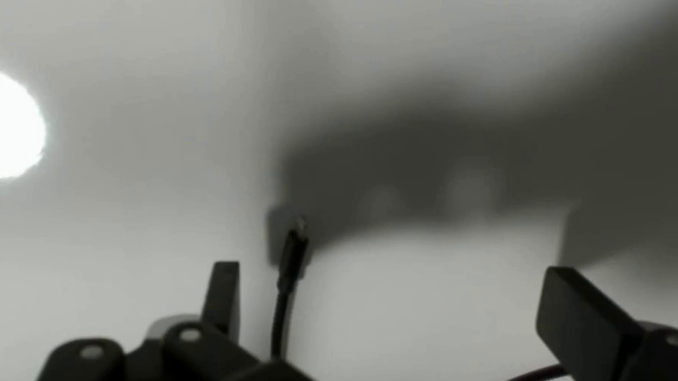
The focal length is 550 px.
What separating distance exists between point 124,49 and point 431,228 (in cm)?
10.5

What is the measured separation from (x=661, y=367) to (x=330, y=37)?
0.108 meters

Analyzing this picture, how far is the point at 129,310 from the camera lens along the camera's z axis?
0.178 m

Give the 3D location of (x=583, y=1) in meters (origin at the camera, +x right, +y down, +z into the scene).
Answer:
(0.064, -0.050, 0.156)

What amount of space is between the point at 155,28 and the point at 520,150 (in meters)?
0.109

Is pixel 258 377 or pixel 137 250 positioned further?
pixel 137 250

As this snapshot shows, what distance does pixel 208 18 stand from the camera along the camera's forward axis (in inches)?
5.87

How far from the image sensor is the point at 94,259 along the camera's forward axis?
17.1 cm

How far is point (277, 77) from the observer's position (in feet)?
0.512

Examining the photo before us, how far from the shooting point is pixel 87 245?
16.9cm

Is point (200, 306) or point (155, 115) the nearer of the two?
point (155, 115)

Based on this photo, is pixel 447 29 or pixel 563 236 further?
pixel 563 236

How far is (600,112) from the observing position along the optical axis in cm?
16.7

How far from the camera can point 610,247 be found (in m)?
0.183

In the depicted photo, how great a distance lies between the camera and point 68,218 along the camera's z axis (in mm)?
165

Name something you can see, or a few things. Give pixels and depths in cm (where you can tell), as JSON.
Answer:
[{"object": "thin black cable", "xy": [278, 329]}, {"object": "small metal-tipped connector", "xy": [292, 257], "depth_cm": 17.0}]

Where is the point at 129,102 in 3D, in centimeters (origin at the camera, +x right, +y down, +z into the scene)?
(-6.0, -2.5, 15.5)

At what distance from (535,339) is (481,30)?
10.6 centimetres
